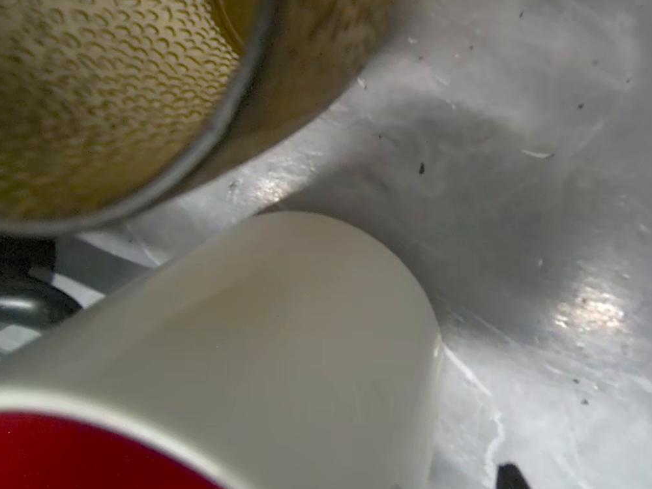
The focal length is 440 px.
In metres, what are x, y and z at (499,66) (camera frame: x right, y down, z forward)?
(0.043, -0.041, 0.100)

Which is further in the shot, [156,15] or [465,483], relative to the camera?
[465,483]

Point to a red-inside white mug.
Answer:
(255,334)

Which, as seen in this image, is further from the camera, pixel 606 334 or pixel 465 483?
pixel 465 483

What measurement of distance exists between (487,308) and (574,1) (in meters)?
0.08

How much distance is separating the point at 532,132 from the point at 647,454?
100 millimetres

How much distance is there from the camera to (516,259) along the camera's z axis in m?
0.11

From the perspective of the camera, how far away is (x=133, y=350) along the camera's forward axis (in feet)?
0.21

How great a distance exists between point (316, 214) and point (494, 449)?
3.58 inches

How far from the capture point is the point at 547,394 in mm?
123

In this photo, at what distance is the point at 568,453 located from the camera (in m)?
0.13

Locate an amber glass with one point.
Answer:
(39, 36)

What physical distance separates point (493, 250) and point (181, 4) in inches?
3.67

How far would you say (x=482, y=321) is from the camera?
12.3 cm

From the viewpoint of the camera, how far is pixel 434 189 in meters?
0.12

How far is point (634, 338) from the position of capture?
10.8cm

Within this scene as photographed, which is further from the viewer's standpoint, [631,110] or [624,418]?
[624,418]

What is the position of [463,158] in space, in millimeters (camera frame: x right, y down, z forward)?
(37, -21, 110)

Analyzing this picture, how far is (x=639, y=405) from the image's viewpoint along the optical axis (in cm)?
11.3
